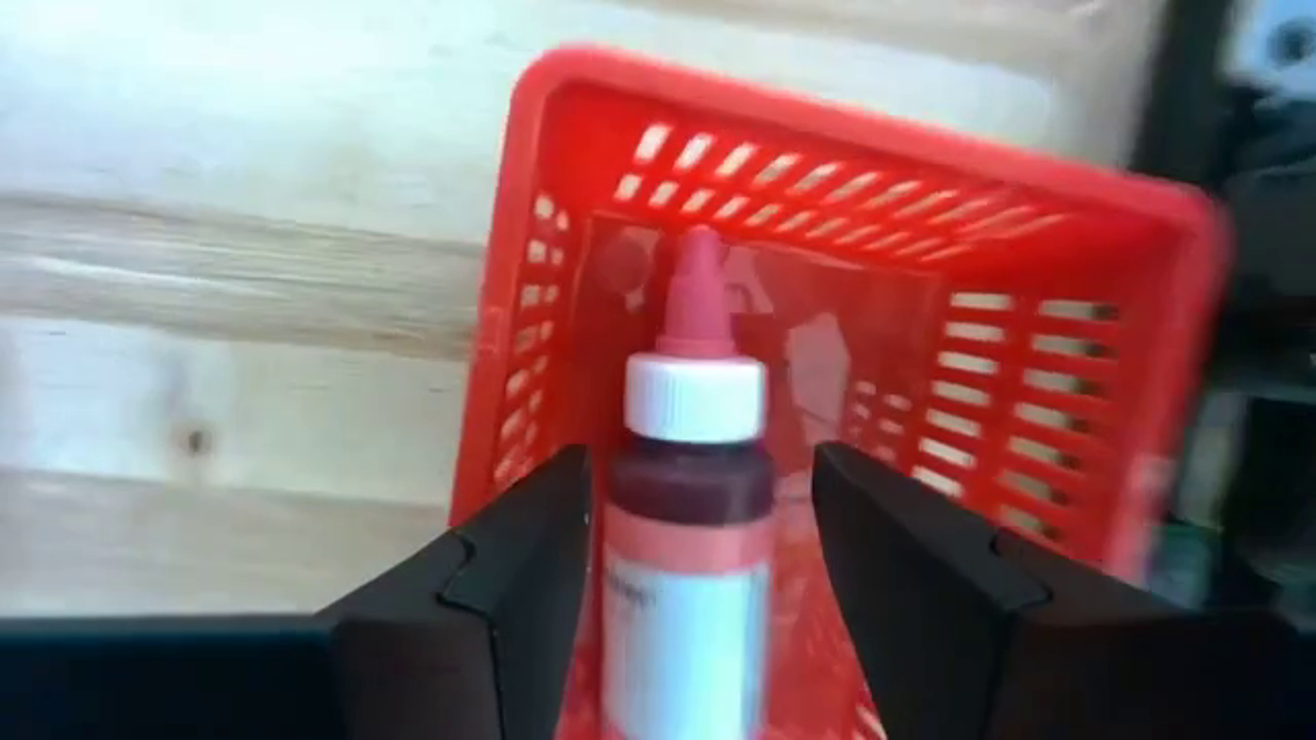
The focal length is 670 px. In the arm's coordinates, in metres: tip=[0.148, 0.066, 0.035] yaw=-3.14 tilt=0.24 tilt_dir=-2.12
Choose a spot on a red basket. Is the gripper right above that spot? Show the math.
Red basket: pixel (619, 247)
Going straight down, the gripper lands at: (715, 471)
Gap right in the picture: about -0.013 m
Gap up in the picture: about 0.037 m
Picture right, in the arm's axes = (cos(yaw), sin(yaw)) = (cos(-3.14), sin(-3.14)) = (-1.000, -0.002)
Picture up, in the arm's axes = (-sin(yaw), cos(yaw)) = (0.002, -1.000)
Move = gap right * picture right + gap up * picture up = -0.013 * (-1.000, -0.002) + 0.037 * (0.002, -1.000) = (0.013, -0.037) m
Goal = tip + move = (0.148, 0.066) + (0.013, -0.037) = (0.161, 0.029) m
Length of the move = sqrt(0.013^2 + (-0.037)^2) = 0.039 m
Lined up (within 0.02 m)? 0.039 >= 0.02, so no
